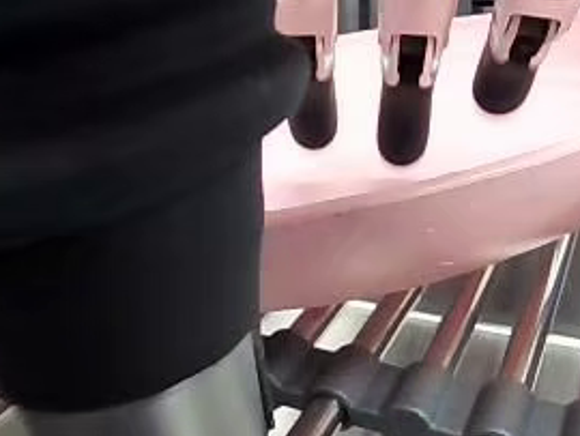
Input: How far from the surface at <136, 407> is the surface at <190, 387>? Roughly is fine.
Output: approx. 5 mm
Input: In this picture, how far from the camera is the surface at <235, 278>? Roughly is fine.
Output: approx. 62 mm
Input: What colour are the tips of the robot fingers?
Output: The fingertips are black.
Input: Please tell me the depth of the surface at <108, 50> as seen from the camera. Roughly is fine.
Output: approx. 49 mm
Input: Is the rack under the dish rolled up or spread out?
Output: Spread out
Input: Distance of the pink plate at <503, 183> from the lens? Roughly is fine.
Output: approx. 103 mm
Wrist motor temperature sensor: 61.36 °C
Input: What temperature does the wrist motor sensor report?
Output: 61.36 °C
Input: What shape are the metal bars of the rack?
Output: The bars are long, straight, round rods.
